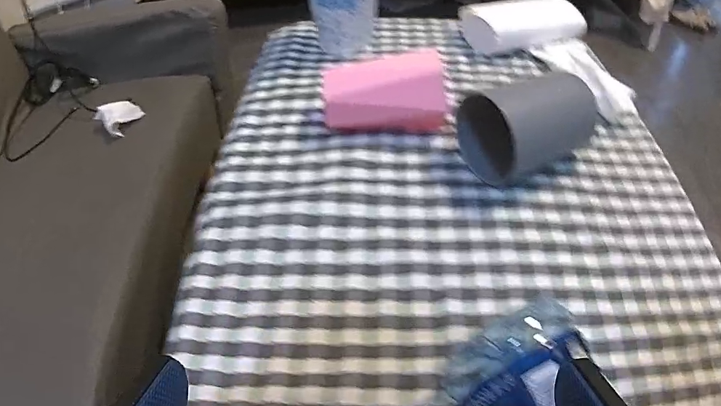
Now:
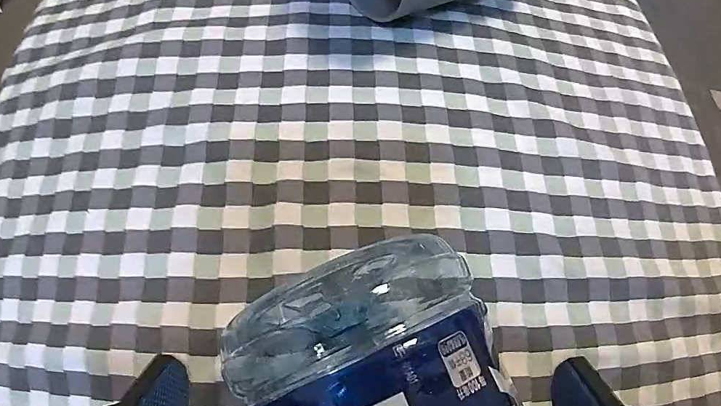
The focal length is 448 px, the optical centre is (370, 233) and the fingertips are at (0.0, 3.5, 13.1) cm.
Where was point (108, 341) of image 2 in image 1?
out of view
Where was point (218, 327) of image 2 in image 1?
[417, 404]
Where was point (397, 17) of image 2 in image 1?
[504, 182]
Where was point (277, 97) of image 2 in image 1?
[437, 237]
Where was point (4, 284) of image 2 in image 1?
[237, 377]
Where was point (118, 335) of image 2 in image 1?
out of view
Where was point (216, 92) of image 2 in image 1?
[396, 232]
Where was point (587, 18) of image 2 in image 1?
[625, 169]
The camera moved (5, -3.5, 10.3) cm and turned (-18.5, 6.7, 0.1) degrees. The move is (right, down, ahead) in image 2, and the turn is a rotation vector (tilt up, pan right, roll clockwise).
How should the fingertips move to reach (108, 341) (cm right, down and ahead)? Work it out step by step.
Same point in image 1: out of view, so can't triangulate
Estimated depth ≈ 13.9 cm
Right of the camera ≈ -9.5 cm
Down from the camera ≈ 3.9 cm
From the fingertips = (right, down, depth) - fingertips = (-9.5, 3.9, 13.9) - (0.0, 3.5, 13.1) = (-9.5, 0.4, 0.8) cm
Between the fingers? no
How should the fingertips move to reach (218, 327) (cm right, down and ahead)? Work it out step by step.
Same point in image 1: (417, 404)
Lens distortion: too large to triangulate
Estimated depth ≈ 14.7 cm
Right of the camera ≈ -5.3 cm
Down from the camera ≈ 3.3 cm
From the fingertips = (right, down, depth) - fingertips = (-5.3, 3.3, 14.7) - (0.0, 3.5, 13.1) = (-5.3, -0.2, 1.6) cm
Between the fingers? no
